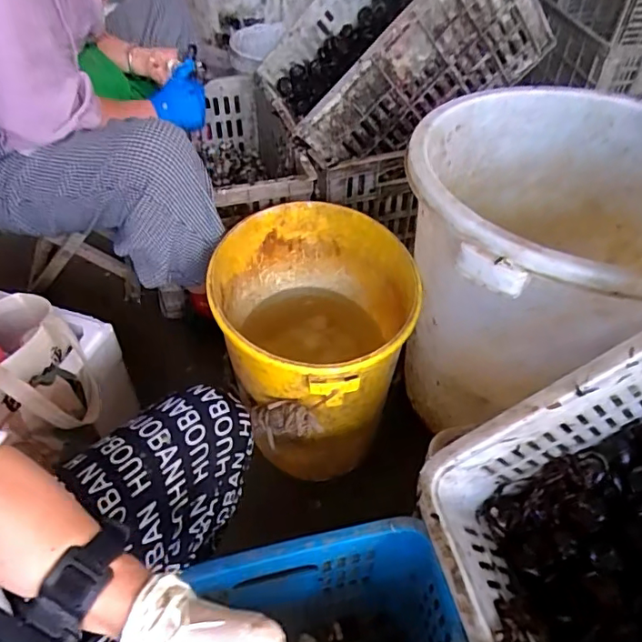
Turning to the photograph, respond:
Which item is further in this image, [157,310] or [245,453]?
[157,310]

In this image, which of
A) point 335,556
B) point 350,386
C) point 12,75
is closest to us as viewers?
point 335,556

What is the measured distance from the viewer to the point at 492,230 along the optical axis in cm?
57.1

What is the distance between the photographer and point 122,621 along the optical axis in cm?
33.9

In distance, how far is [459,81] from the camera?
0.99 metres

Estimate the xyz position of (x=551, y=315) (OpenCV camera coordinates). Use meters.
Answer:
(0.260, -0.006, 0.599)

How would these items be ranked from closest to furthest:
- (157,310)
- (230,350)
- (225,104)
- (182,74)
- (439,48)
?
(230,350) < (439,48) < (182,74) < (157,310) < (225,104)

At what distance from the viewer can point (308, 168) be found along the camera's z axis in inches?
40.33

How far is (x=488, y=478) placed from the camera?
0.55m

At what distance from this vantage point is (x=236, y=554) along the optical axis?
0.53 meters

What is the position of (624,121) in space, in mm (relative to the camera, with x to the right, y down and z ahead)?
(449, -296, 792)

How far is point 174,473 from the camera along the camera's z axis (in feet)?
1.64

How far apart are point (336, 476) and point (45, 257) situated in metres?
0.90

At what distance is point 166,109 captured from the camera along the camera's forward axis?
1051 millimetres

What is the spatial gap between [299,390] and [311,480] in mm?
270

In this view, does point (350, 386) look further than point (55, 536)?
Yes

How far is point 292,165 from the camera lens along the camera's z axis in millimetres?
1113

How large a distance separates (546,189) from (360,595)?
2.300ft

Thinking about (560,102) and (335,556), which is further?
(560,102)

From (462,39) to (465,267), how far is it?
0.56 meters

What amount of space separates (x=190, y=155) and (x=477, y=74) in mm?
581

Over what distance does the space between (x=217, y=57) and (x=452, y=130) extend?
1230 millimetres

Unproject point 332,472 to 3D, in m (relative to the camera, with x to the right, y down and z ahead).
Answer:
(0.019, 0.252, 0.874)
